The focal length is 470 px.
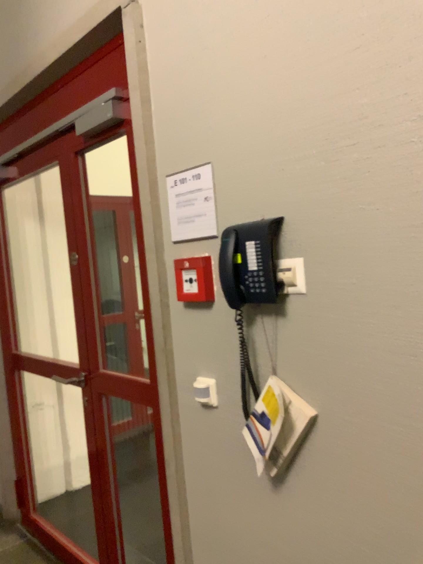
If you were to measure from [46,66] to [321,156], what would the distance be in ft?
4.81

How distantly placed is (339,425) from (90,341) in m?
1.29

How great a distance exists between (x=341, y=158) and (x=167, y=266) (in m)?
0.68

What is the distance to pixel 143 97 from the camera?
157 cm

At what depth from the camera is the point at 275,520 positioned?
4.22ft

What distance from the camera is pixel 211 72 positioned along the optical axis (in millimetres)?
1318

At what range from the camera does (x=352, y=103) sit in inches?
39.8

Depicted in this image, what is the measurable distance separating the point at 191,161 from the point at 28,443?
240 cm

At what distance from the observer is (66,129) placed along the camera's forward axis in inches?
82.7

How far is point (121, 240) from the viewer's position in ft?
12.5

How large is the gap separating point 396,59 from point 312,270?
475 millimetres

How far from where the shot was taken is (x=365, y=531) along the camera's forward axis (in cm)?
108

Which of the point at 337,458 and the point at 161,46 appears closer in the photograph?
the point at 337,458

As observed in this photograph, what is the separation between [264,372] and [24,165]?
6.06 ft

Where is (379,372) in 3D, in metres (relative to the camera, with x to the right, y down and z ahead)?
(0.36, 0.21, 1.02)

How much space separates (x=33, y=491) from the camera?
118 inches

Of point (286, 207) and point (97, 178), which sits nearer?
point (286, 207)

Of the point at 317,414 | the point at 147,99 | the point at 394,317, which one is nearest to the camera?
the point at 394,317

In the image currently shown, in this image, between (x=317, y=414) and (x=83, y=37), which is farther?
(x=83, y=37)

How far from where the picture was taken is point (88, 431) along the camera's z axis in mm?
2072

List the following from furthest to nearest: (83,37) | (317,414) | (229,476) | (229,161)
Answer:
(83,37) > (229,476) > (229,161) > (317,414)

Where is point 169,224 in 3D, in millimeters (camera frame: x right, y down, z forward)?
(-129, -161, 1493)

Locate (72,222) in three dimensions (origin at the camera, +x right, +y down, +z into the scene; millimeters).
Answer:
(-602, -233, 2066)
